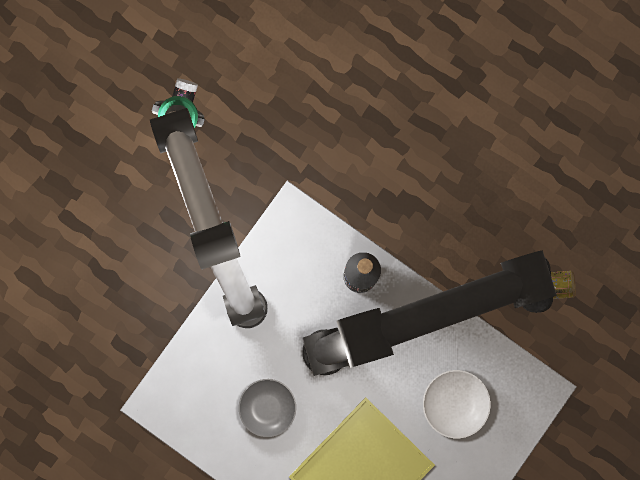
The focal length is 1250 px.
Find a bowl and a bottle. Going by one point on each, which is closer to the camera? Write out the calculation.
Bowl: at (267, 407), depth ≈ 279.9 cm
Bottle: at (362, 272), depth ≈ 253.2 cm
Compare the depths: 253.2 < 279.9
Closer: bottle
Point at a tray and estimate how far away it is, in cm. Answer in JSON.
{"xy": [365, 451], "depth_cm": 279.1}
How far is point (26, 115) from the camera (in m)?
3.727
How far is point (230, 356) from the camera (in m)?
2.814
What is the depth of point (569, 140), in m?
3.724
